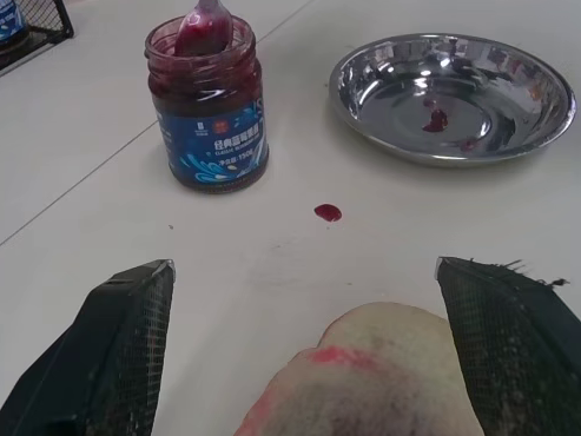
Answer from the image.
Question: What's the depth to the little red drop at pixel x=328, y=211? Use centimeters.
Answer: 25.4

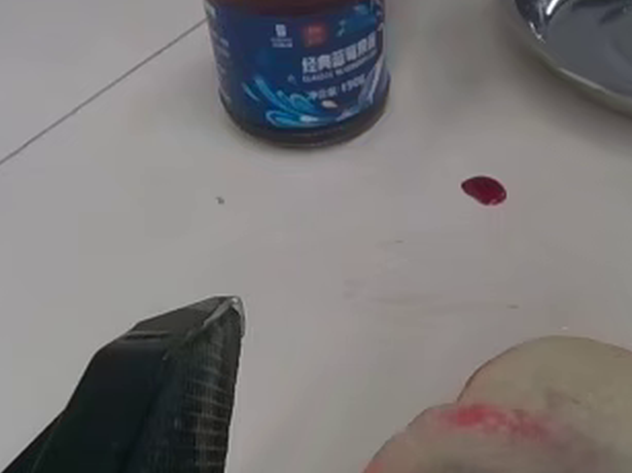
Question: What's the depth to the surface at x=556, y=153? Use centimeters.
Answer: 27.1

